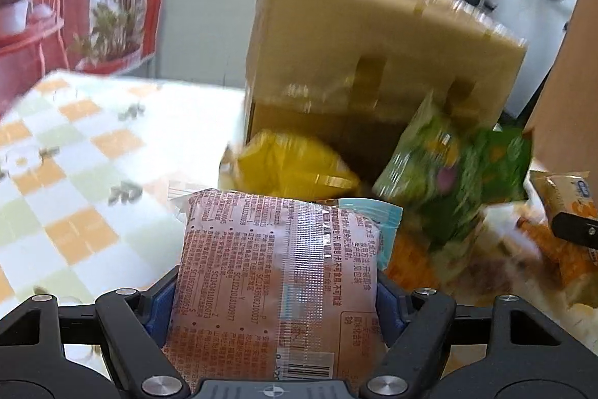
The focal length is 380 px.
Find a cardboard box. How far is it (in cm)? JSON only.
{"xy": [379, 51], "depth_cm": 34.1}
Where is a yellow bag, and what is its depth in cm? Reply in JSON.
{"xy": [287, 164], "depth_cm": 31.9}
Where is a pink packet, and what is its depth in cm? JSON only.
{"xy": [277, 282], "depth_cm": 12.4}
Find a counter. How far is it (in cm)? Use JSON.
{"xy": [41, 195], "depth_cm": 32.8}
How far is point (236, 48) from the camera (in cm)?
168.2
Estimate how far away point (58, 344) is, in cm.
6.8
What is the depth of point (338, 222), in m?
0.138
